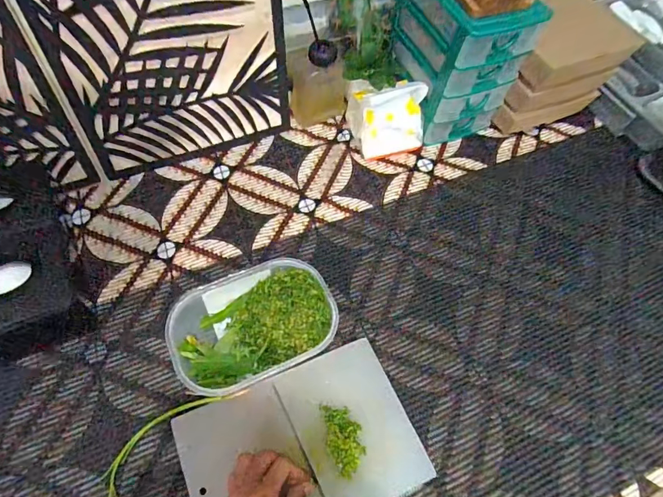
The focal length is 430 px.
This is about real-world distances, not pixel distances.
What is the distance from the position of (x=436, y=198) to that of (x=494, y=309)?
190 mm

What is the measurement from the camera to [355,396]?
0.50m

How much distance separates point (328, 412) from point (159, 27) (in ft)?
1.68

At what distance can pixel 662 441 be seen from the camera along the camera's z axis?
0.52 meters

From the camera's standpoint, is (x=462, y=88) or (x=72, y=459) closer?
(x=72, y=459)

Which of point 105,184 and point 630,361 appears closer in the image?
point 630,361

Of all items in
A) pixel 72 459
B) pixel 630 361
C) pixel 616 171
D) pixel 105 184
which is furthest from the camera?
pixel 616 171

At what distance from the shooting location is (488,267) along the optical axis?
62.6 cm

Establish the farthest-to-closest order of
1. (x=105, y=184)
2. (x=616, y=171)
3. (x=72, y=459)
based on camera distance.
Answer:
(x=616, y=171)
(x=105, y=184)
(x=72, y=459)

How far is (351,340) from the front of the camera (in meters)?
0.55

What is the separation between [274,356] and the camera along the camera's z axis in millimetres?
505

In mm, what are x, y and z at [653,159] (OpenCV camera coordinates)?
(543, -151, 756)

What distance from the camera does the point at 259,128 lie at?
0.70 metres

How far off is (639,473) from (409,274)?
33.8 centimetres

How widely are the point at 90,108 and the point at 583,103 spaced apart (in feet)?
2.63

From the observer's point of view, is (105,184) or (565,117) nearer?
(105,184)

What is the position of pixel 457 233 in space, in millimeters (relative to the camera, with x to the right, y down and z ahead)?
(186, -23, 648)

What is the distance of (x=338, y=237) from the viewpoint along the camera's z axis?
0.63 metres

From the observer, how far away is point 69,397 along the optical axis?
0.49 metres

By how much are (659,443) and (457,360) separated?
0.24m

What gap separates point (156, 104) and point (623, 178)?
0.75m

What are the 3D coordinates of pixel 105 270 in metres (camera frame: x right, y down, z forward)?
(-0.306, 0.030, 0.570)

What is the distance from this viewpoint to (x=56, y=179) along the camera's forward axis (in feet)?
1.96
